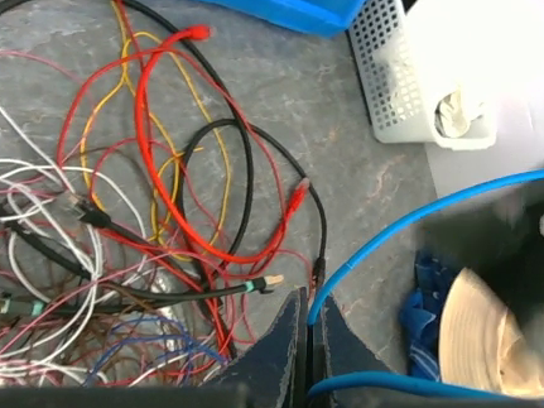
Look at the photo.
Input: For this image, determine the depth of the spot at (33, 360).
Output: Around 31.3 centimetres
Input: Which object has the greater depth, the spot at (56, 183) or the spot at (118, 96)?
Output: The spot at (118, 96)
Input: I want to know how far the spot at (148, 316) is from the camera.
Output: Around 37.3 centimetres
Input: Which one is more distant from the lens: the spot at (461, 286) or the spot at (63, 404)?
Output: The spot at (461, 286)
